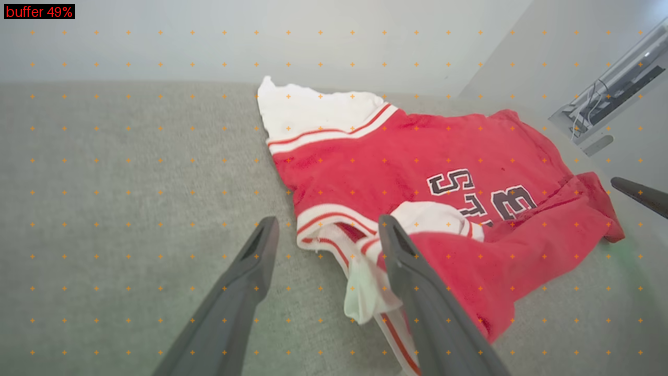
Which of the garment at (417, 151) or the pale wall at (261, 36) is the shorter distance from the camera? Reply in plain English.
Comparing the garment at (417, 151) and the pale wall at (261, 36), the smaller distance from the camera belongs to the garment.
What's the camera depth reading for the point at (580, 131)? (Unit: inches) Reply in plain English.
The distance between the camera and the point at (580, 131) comes out to 45.0 inches.
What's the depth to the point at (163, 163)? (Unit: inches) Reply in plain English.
In this image, the depth of the point at (163, 163) is roughly 7.9 inches.
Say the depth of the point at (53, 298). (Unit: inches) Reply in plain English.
The point at (53, 298) appears at a camera distance of 5.2 inches.
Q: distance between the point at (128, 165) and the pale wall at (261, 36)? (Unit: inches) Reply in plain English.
The actual distance between the point at (128, 165) and the pale wall at (261, 36) is close to 10.2 inches.
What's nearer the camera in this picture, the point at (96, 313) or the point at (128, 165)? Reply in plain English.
Checking the point at (96, 313) against the point at (128, 165), the one with less depth is the point at (96, 313).
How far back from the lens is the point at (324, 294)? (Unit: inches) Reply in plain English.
Measured from the camera, the point at (324, 294) is 6.7 inches away.
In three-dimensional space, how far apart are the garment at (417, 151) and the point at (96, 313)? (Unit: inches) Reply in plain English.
distance from the garment at (417, 151) to the point at (96, 313) is roughly 11.0 inches
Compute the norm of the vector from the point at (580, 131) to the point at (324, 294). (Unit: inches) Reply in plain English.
The 3D distance between the point at (580, 131) and the point at (324, 294) comes to 61.0 inches.
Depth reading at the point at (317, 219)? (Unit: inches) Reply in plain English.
Seen from the camera, the point at (317, 219) lies at a depth of 6.6 inches.
